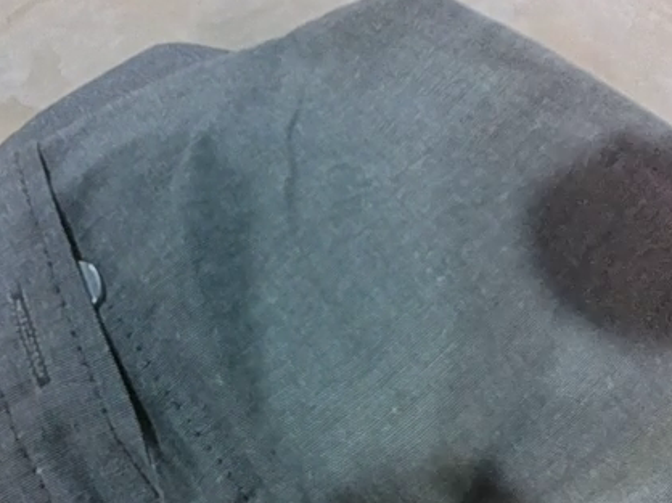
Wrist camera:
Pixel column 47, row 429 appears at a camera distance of 9.1 cm.
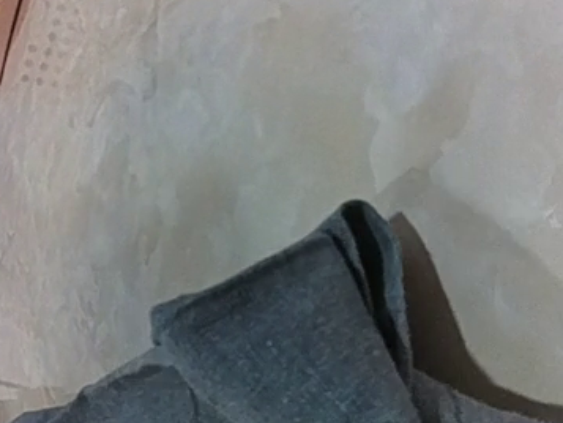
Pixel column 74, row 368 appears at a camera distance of 25.4 cm.
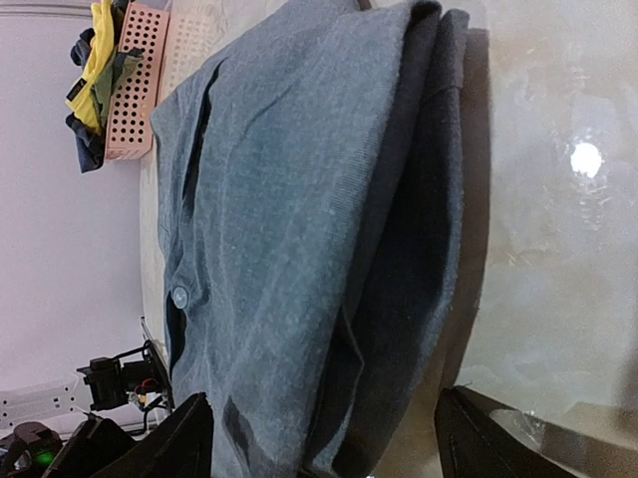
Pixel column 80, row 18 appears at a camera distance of 54.8 cm.
